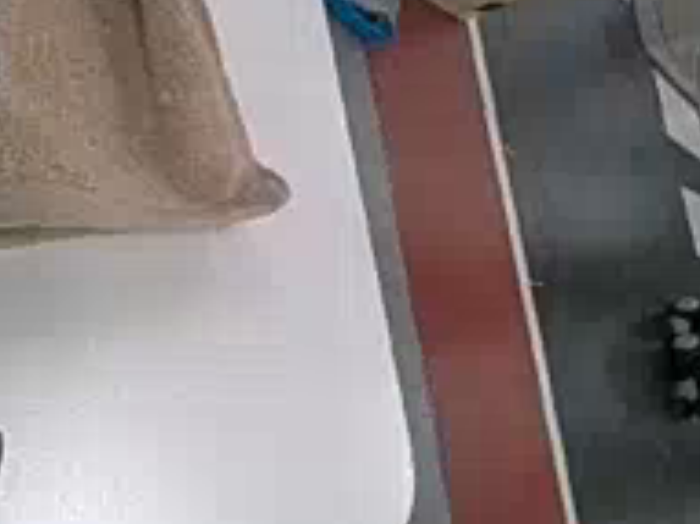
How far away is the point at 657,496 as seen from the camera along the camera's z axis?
3801mm

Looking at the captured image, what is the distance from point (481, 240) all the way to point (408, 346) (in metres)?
0.709

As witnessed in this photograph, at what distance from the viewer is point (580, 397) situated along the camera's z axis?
3168 millimetres

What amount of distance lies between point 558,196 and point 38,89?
11.171ft

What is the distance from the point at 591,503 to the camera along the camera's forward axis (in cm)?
301.2

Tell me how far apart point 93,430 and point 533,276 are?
9.365 feet

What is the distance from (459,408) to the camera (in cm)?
226.1

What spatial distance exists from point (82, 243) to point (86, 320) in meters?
0.027

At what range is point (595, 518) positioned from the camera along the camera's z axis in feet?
9.939

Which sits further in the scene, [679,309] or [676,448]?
[679,309]

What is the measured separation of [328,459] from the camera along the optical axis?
359 millimetres

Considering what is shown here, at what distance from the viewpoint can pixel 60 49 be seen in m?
0.260

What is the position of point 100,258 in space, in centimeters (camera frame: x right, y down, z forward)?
(-8.8, -0.1, 27.4)

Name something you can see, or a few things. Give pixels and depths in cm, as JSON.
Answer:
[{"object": "towel", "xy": [42, 38], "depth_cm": 25.4}]

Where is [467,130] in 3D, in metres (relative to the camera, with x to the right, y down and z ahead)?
(0.398, -0.456, 2.772)

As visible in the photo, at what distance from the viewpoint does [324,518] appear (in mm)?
349

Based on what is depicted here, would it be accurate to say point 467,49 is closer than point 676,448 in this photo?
Yes

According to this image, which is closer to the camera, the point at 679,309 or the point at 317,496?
the point at 317,496
